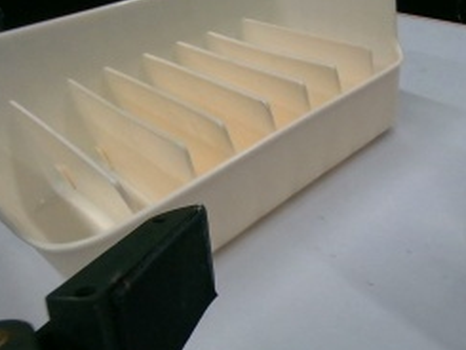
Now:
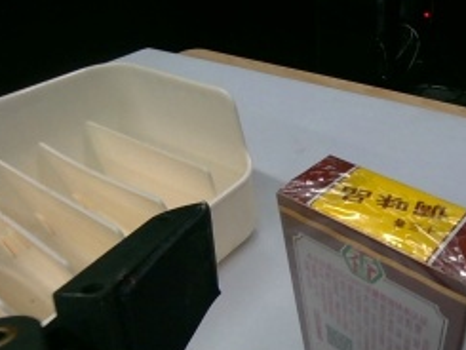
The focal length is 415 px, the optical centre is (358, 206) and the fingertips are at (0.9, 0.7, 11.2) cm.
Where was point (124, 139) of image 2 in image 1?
[282, 30]
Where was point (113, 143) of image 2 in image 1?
[269, 36]
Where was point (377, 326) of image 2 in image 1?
out of view
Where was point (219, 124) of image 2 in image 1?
[373, 16]
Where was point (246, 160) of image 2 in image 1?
[396, 51]
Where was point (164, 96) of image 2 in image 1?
out of view
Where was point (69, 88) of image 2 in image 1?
out of view
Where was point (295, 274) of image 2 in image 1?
out of view
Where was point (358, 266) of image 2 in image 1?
out of view
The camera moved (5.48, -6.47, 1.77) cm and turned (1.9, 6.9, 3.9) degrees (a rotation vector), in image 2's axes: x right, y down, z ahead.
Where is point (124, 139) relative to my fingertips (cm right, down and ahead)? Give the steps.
In image 1: (282, 30)
Lens distortion: small
With the camera's turn undone = (282, 30) rotated by (-1.9, -6.9, -3.9) degrees = (219, 48)
Shift in x = 219 - 124 = 95 px
Pixels from centre = 219 - 358 = -139 px
Depth = (focal length * move right - pixels from centre * move ahead) / shift = (415 * 5.48 - (-139) * 1.77) / 95 = (2274.2 - (-246.03)) / 95 = 2520.23 / 95 = 26.5 cm
Right of the camera: about -15.1 cm
Down from the camera: about -4.3 cm
From the fingertips = (right, down, depth) - fingertips = (-15.1, -4.3, 26.5) - (0.9, 0.7, 11.2) = (-16.0, -5.0, 15.3) cm
Would the fingertips close on that exact spot? no
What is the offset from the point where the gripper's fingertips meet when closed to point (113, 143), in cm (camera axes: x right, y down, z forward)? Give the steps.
In image 1: (269, 36)
Lens distortion: small
With the camera's turn undone = (269, 36) rotated by (-1.9, -6.9, -3.9) degrees = (205, 54)
Shift in x = 205 - 113 = 92 px
Pixels from centre = 205 - 358 = -153 px
Depth = (focal length * move right - pixels from centre * move ahead) / shift = (415 * 5.48 - (-153) * 1.77) / 92 = (2274.2 - (-270.81)) / 92 = 2545.01 / 92 = 27.7 cm
Right of the camera: about -16.6 cm
Down from the camera: about -4.3 cm
From the fingertips = (right, down, depth) - fingertips = (-16.6, -4.3, 27.7) - (0.9, 0.7, 11.2) = (-17.5, -5.0, 16.5) cm
Would the fingertips close on that exact spot? no
